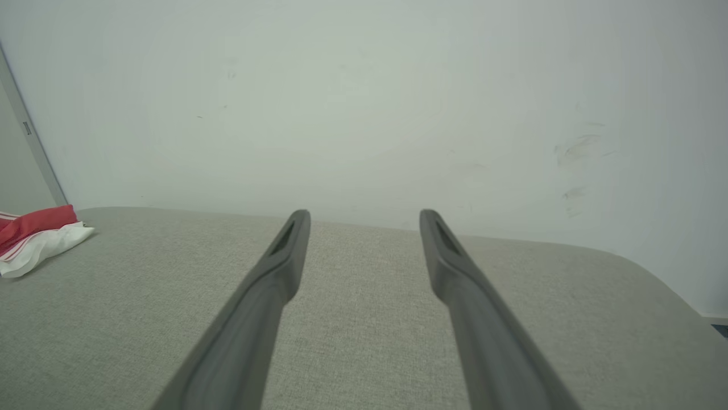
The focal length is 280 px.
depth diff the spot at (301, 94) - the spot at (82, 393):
38.2 cm
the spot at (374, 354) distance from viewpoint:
25.2 cm
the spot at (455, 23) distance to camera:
49.7 cm
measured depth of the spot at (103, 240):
43.5 cm
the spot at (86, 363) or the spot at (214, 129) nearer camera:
the spot at (86, 363)
